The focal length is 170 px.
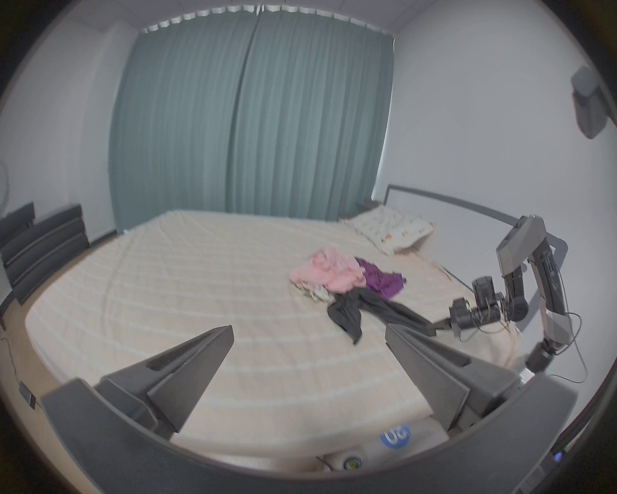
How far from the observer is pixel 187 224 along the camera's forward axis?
100.6 centimetres

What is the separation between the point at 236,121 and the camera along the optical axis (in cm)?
130.6

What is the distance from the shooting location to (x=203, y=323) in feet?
1.24

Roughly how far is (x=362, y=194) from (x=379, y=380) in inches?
73.82

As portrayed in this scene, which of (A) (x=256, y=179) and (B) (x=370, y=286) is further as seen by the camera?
(A) (x=256, y=179)

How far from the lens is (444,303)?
58.3 centimetres

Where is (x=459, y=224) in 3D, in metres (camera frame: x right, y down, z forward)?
(0.893, -0.131, 0.763)

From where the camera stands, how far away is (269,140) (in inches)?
56.89

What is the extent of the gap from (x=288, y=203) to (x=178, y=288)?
1.42 metres

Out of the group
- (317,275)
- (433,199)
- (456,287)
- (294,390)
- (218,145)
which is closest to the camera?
(294,390)

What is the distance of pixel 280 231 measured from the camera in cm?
113.0

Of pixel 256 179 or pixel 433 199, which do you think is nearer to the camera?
pixel 433 199

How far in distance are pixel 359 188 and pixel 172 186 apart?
2126mm

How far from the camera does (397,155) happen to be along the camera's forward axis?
4.488 feet

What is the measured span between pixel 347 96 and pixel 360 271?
1.82 m

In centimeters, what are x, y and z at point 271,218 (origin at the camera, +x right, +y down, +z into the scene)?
(-30.3, -23.4, 137.9)

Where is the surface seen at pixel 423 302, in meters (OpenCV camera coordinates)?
(0.476, 0.229, 0.583)

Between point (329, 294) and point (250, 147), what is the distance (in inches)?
62.19

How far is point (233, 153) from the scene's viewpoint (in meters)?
1.43

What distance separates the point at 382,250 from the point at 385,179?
0.98m

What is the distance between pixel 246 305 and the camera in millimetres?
471

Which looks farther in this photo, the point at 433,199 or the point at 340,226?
the point at 340,226

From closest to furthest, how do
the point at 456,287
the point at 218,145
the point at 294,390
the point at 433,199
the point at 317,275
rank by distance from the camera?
the point at 294,390, the point at 317,275, the point at 456,287, the point at 433,199, the point at 218,145
